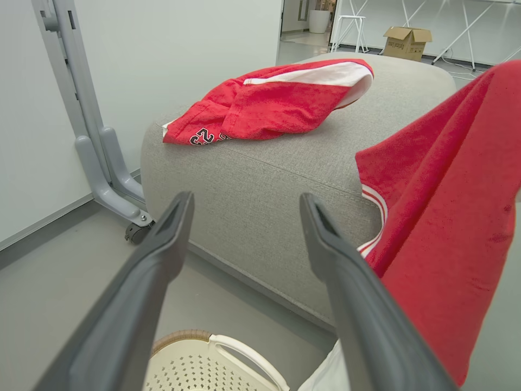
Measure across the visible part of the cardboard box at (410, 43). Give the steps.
Real span: about 36.2 cm
Opposite edges: (386, 40), (425, 46)
Apparent span = sqrt((425 - 386)^2 + (46 - 40)^2) = 39 px
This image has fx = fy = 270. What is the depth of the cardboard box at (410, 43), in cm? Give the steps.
Depth = focal length * real span / apparent span = 270 * 36.2 / 39 = 250.6 cm
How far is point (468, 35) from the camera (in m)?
2.48
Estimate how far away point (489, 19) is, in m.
2.33
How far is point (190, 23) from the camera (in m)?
0.79
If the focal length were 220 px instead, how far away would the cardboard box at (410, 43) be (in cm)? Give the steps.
Depth = focal length * real span / apparent span = 220 * 36.2 / 39 = 204.2 cm
